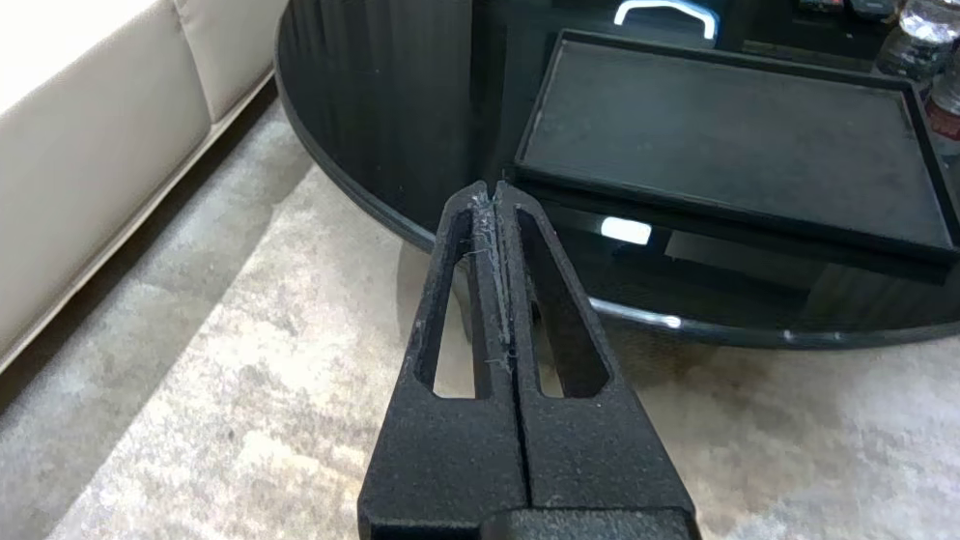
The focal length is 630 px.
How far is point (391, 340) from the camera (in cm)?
96.1
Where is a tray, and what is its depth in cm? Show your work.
Location: (773, 145)
Edge pixels: (537, 99), (944, 176)
Apparent size = sqrt((944 - 537)^2 + (176 - 99)^2) = 414 px
Actual size ≈ 35.9 cm
Depth = focal length * actual size / apparent size = 630 * 35.9 / 414 = 54.6 cm
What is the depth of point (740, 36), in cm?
73.5
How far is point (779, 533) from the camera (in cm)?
77.0
